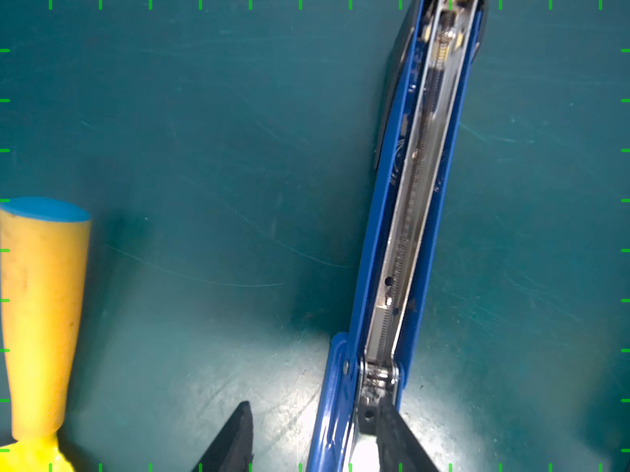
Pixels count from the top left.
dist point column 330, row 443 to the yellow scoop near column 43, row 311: 135 millimeters
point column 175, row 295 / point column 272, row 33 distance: 125 millimeters
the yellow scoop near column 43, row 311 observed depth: 103 millimeters
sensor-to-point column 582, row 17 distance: 129 millimeters
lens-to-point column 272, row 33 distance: 128 millimeters
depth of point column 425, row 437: 131 millimeters
